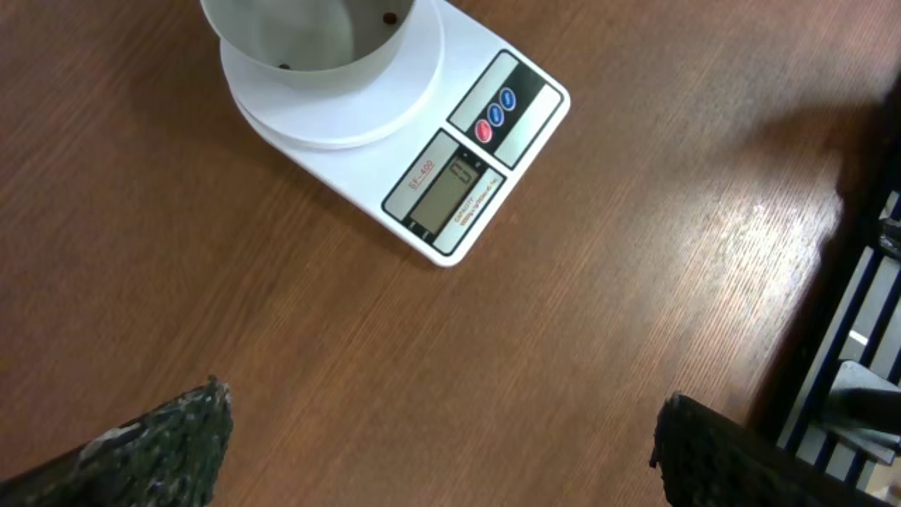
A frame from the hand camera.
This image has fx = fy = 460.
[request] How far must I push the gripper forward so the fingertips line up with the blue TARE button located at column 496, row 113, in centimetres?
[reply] 24.9 centimetres
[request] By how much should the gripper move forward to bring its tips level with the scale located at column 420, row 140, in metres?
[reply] 0.231 metres
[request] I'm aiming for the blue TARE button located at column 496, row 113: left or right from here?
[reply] Right
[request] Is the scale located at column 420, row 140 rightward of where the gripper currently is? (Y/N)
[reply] N
